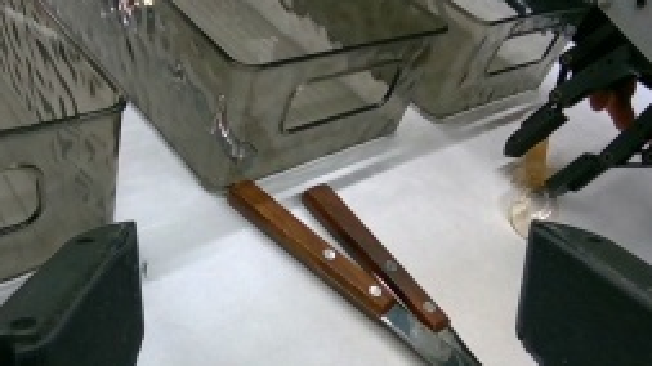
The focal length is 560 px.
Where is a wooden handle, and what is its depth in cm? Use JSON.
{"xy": [323, 202], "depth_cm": 28.9}
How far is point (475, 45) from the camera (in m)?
0.351
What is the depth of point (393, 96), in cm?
33.1
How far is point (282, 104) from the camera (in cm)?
26.6
